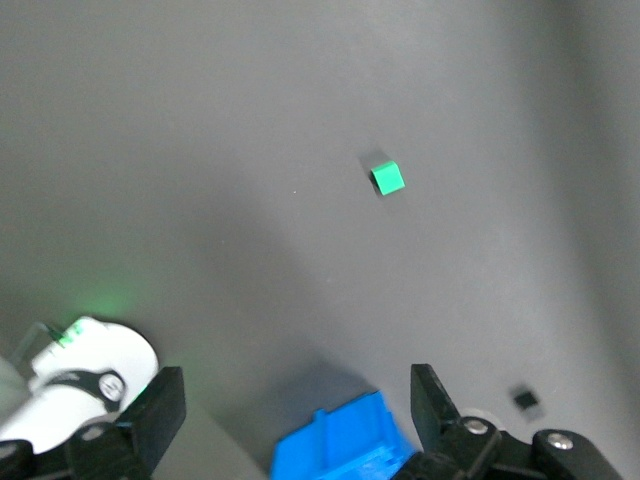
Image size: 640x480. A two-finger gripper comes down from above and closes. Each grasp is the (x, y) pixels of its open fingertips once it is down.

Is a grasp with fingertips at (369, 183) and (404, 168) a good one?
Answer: Yes

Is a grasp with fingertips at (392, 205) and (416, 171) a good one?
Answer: No

